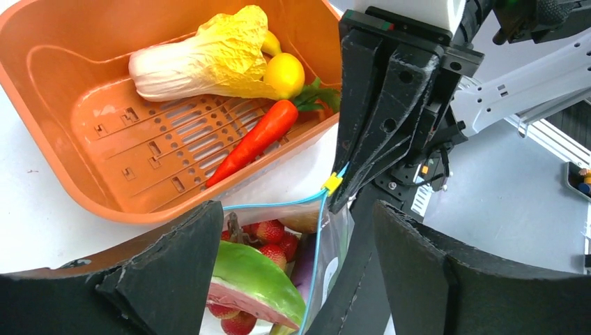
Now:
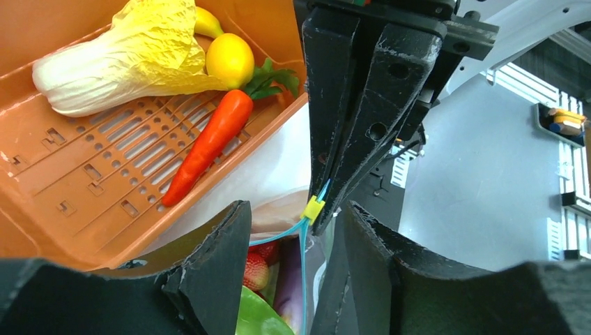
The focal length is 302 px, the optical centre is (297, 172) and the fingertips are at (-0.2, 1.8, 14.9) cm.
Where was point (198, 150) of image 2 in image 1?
[244, 145]
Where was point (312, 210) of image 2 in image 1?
[331, 183]
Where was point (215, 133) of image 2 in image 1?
[261, 133]
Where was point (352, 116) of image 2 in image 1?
[371, 113]
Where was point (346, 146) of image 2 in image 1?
[365, 136]
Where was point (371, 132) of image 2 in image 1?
[384, 126]
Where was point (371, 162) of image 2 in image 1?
[386, 158]
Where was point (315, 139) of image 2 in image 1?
[342, 128]
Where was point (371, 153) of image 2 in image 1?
[383, 143]
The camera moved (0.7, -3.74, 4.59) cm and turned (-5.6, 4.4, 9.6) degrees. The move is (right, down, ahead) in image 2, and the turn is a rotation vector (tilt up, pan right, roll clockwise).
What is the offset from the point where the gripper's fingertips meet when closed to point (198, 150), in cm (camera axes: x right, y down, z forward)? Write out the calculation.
In image 1: (244, 145)
Lens distortion: small
Corrected for the turn = (244, 145) rotated by (5.6, -4.4, -9.6) degrees = (213, 126)
Shift in y = 126 - 150 = -24 px
Pixels from centre = 126 - 172 = -46 px
Depth = (focal length * move down - pixels from centre * move ahead) / shift = (302 * (-3.74) - (-46) * 4.59) / (-24) = (-1129.48 - (-211.14)) / (-24) = -918.34 / (-24) = 38.3 cm
Right of the camera = (x - centre x) * depth / focal length = (198 - 297) * 38.3 / 302 = -12.6 cm
Down from the camera = (y - centre y) * depth / focal length = (150 - 172) * 38.3 / 302 = -2.8 cm
From the fingertips = (right, down, depth) - fingertips = (-12.6, -2.8, 38.3) - (-0.2, 1.8, 14.9) = (-12.4, -4.6, 23.4) cm
Would the fingertips close on that exact spot? no
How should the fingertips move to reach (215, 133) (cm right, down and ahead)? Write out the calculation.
In image 1: (261, 133)
Lens distortion: small
Corrected for the turn = (261, 133) rotated by (5.6, -4.4, -9.6) degrees = (228, 111)
Shift in y = 111 - 133 = -22 px
Pixels from centre = 111 - 172 = -61 px
Depth = (focal length * move down - pixels from centre * move ahead) / shift = (302 * (-3.74) - (-61) * 4.59) / (-22) = (-1129.48 - (-279.99)) / (-22) = -849.49 / (-22) = 38.6 cm
Right of the camera = (x - centre x) * depth / focal length = (215 - 297) * 38.6 / 302 = -10.5 cm
Down from the camera = (y - centre y) * depth / focal length = (133 - 172) * 38.6 / 302 = -5.0 cm
From the fingertips = (right, down, depth) - fingertips = (-10.5, -5.0, 38.6) - (-0.2, 1.8, 14.9) = (-10.3, -6.8, 23.7) cm
Would the fingertips close on that exact spot? no
